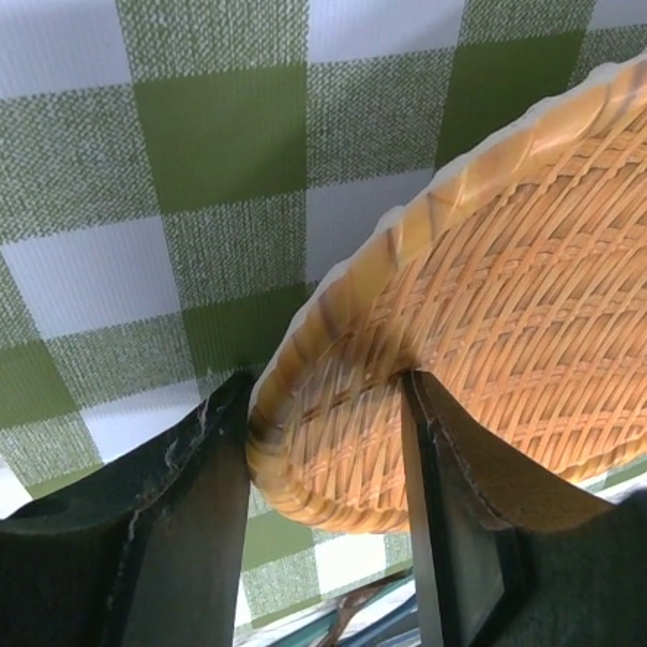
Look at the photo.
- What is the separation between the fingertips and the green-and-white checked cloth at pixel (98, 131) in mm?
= 79
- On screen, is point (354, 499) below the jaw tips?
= yes
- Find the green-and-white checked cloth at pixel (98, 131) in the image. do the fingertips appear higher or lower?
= lower
